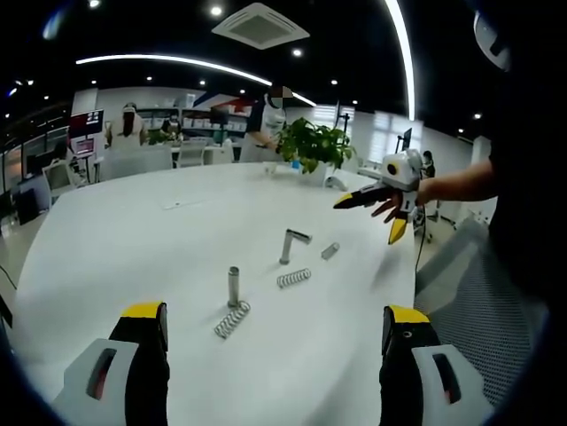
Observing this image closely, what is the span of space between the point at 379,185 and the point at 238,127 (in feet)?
17.154

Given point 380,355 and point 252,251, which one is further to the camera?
point 252,251

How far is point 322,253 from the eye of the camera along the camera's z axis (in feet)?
1.118

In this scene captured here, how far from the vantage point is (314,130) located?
83.0cm

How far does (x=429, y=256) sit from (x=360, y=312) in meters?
2.820

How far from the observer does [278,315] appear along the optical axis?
0.206 metres

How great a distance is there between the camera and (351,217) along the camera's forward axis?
0.557m

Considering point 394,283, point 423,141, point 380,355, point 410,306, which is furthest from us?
point 423,141

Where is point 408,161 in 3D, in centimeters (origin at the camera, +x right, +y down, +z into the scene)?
(24.0, -11.0, 27.8)

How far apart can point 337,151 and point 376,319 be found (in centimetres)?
81.3

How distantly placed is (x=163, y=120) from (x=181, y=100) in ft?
2.367

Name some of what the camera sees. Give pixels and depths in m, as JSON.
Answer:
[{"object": "potted plant", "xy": [318, 145], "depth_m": 0.825}]

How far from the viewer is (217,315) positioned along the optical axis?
7.48 inches

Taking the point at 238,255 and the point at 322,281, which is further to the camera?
the point at 238,255

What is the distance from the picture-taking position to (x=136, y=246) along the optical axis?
273 millimetres

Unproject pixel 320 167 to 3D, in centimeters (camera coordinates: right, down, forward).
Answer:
(19.7, -26.1, 88.7)

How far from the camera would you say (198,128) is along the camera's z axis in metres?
4.321

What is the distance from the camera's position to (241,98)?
4.677 metres
